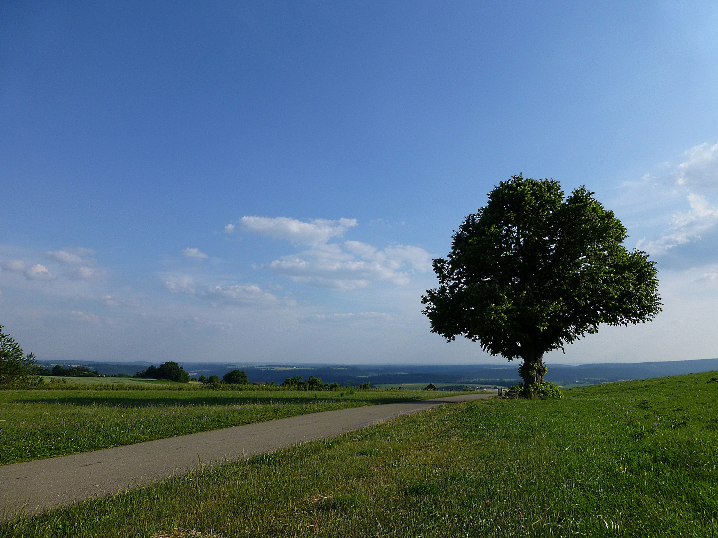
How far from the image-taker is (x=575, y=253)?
26547 millimetres

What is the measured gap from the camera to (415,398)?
34.1 meters

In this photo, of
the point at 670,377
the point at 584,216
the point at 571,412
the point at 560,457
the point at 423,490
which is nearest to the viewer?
the point at 423,490

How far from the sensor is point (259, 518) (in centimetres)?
516

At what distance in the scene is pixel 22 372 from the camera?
37562 mm

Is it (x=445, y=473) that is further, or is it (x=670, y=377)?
(x=670, y=377)

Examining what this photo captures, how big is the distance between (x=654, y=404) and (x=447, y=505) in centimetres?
1740

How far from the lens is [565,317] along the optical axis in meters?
27.8

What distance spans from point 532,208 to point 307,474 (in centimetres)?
2755

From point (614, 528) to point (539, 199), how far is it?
2857 cm

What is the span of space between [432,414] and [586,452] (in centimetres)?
1139

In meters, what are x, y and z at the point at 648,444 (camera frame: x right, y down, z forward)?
(6.54, 3.97, 8.12)

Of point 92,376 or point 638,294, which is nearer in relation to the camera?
point 638,294

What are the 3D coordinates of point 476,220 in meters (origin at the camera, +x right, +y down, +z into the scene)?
(10.26, -4.25, 31.39)

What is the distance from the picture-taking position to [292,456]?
928cm

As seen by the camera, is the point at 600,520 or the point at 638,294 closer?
the point at 600,520

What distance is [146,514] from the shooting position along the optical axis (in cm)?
549

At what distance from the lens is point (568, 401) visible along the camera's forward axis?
72.3 ft

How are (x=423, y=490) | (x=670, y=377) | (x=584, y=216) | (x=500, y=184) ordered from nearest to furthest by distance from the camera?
(x=423, y=490), (x=584, y=216), (x=500, y=184), (x=670, y=377)

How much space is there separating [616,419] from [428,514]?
1115 centimetres

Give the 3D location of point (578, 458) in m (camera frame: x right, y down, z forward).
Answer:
(4.58, 3.95, 7.50)

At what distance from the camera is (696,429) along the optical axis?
9.61 m

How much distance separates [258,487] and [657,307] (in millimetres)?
32322
